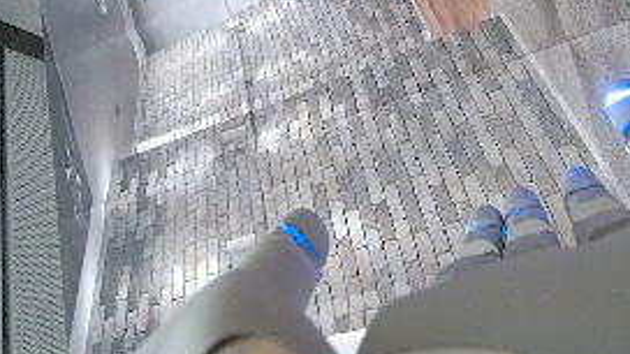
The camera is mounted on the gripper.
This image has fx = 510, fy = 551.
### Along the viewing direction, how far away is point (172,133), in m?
0.750

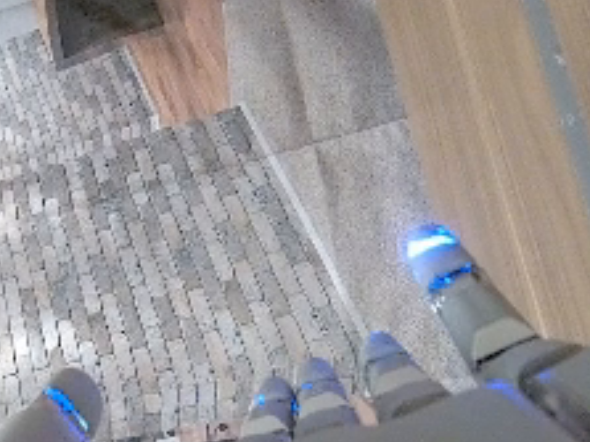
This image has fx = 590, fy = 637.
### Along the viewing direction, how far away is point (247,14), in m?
0.597

